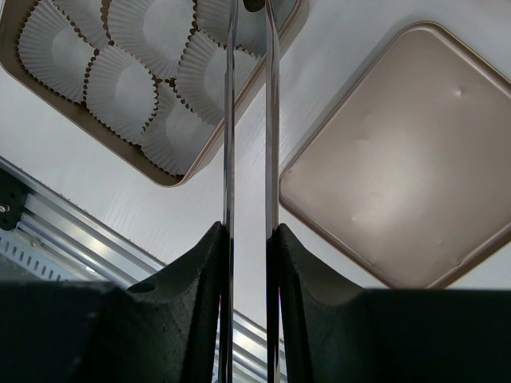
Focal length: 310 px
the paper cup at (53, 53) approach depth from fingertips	0.19 m
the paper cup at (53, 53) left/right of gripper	left
